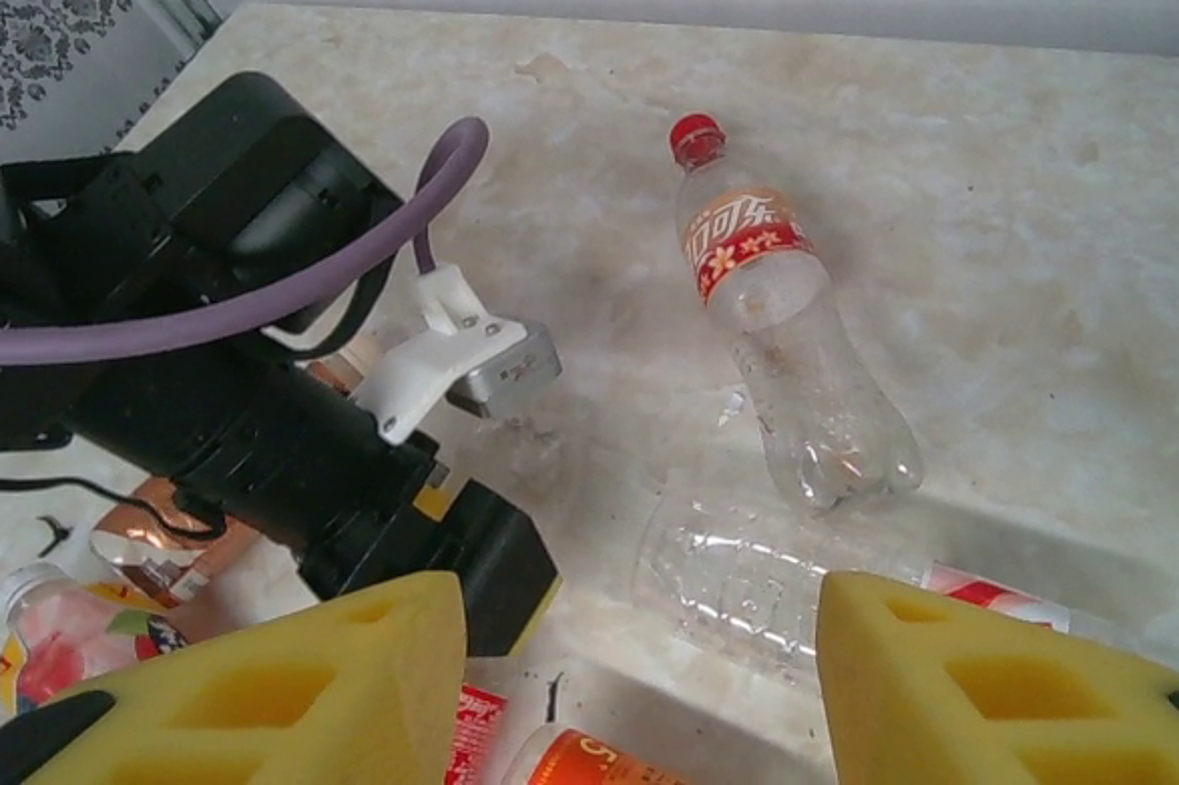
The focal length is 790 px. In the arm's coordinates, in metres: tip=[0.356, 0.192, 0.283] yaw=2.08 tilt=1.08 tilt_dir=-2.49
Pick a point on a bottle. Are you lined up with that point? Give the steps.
Bottle: pixel (834, 438)
Going straight down, the gripper lands: below the image
Gap right in the image ≈ 0.029 m
Gap up in the image ≈ 0.124 m
Image right, in the arm's axes = (cos(yaw), sin(yaw)) = (cos(2.08), sin(2.08)) = (-0.487, 0.873)
Image up, in the arm's axes = (-sin(yaw), cos(yaw)) = (-0.873, -0.487)
Move = gap right × image right + gap up × image up = 0.029 × (-0.487, 0.873) + 0.124 × (-0.873, -0.487) = (-0.122, -0.035) m
Target = tip + move = (0.356, 0.192) + (-0.122, -0.035) = (0.234, 0.157) m
Length of the move = √((-0.122)² + (-0.035)²) = 0.127 m
Lined up (within 0.02 m)? 0.127 ≥ 0.02, so no
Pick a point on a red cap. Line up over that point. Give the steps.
Red cap: pixel (697, 133)
Going straight down, the gripper lands: below the image
Gap right in the image ≈ -0.019 m
Gap up in the image ≈ 0.320 m
Image right, in the arm's axes = (cos(yaw), sin(yaw)) = (cos(2.08), sin(2.08)) = (-0.487, 0.873)
Image up, in the arm's axes = (-sin(yaw), cos(yaw)) = (-0.873, -0.487)
Move = gap right × image right + gap up × image up = -0.019 × (-0.487, 0.873) + 0.320 × (-0.873, -0.487) = (-0.270, -0.172) m
Target = tip + move = (0.356, 0.192) + (-0.270, -0.172) = (0.086, 0.020) m
Length of the move = √((-0.270)² + (-0.172)²) = 0.320 m
Lined up before moving (within 0.02 m)? 0.320 ≥ 0.02, so no
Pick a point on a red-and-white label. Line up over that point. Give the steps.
Red-and-white label: pixel (746, 223)
Going straight down, the gripper lands: below the image
Gap right in the image ≈ 0.003 m
Gap up in the image ≈ 0.233 m
Image right, in the arm's axes = (cos(yaw), sin(yaw)) = (cos(2.08), sin(2.08)) = (-0.487, 0.873)
Image up, in the arm's axes = (-sin(yaw), cos(yaw)) = (-0.873, -0.487)
Move = gap right × image right + gap up × image up = 0.003 × (-0.487, 0.873) + 0.233 × (-0.873, -0.487) = (-0.205, -0.111) m
Target = tip + move = (0.356, 0.192) + (-0.205, -0.111) = (0.151, 0.081) m
Length of the move = √((-0.205)² + (-0.111)²) = 0.233 m
Lined up before moving (within 0.02 m)? 0.233 ≥ 0.02, so no
